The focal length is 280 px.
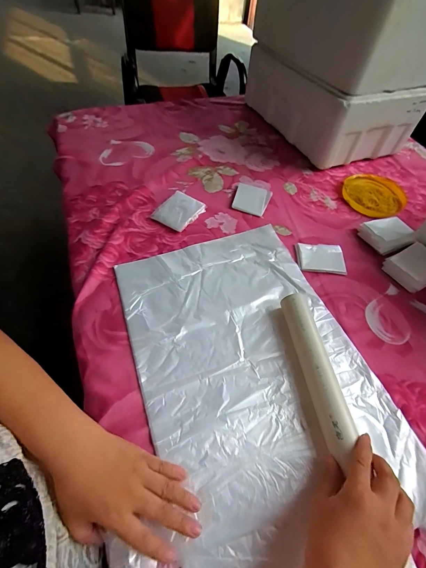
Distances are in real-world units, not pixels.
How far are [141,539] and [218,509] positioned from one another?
0.266 ft

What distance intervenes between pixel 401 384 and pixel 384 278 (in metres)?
0.187

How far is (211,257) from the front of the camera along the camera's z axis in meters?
0.491

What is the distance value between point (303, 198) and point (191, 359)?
0.425 metres

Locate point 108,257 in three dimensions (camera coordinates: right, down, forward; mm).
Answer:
(-180, -46, 479)

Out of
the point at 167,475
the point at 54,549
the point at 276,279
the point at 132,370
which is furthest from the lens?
the point at 276,279

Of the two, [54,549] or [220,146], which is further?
[220,146]

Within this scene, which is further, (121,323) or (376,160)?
(376,160)

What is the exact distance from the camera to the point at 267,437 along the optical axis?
0.337m

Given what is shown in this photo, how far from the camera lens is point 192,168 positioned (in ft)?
2.103

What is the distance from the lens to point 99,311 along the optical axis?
0.428 metres

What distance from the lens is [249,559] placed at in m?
0.275

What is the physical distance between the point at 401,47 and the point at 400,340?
508mm

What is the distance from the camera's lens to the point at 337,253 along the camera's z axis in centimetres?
51.3

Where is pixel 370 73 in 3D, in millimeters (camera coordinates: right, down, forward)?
(287, -384, 507)

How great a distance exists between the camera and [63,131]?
75.5cm

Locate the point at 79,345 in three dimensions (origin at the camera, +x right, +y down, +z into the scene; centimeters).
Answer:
(-19.3, 8.9, 40.2)

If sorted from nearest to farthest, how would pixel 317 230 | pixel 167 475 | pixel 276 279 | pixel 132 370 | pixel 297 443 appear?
pixel 167 475, pixel 297 443, pixel 132 370, pixel 276 279, pixel 317 230

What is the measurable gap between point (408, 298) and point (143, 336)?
43.9 cm

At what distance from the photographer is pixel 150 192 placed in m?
0.586

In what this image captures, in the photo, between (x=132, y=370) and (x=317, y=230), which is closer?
(x=132, y=370)

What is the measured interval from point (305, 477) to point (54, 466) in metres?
0.265

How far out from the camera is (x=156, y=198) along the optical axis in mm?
585
